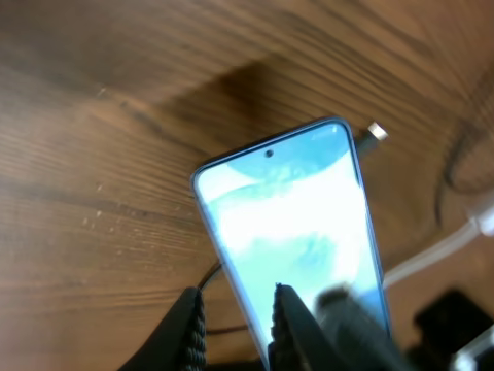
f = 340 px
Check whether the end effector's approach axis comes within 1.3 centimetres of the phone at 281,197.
no
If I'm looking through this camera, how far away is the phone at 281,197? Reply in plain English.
I'd say 16 centimetres.
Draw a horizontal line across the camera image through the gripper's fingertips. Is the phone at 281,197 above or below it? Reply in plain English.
In the camera image, the phone at 281,197 is above the gripper's fingertips.
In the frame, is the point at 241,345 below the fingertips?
Yes.
